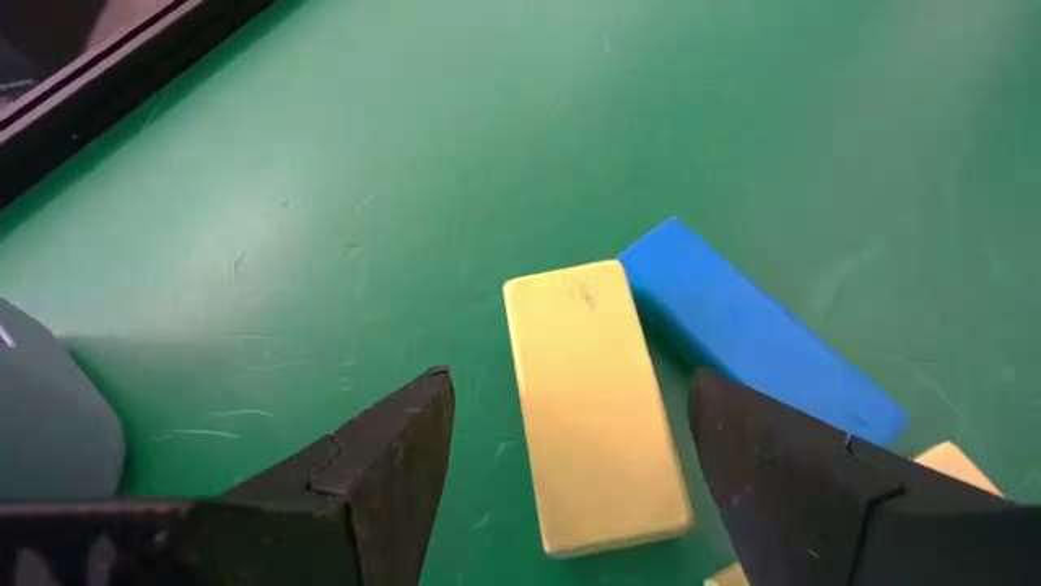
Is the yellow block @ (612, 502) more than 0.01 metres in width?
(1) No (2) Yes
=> 2
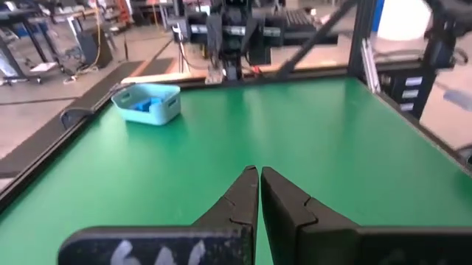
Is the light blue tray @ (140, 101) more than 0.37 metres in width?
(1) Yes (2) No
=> 2
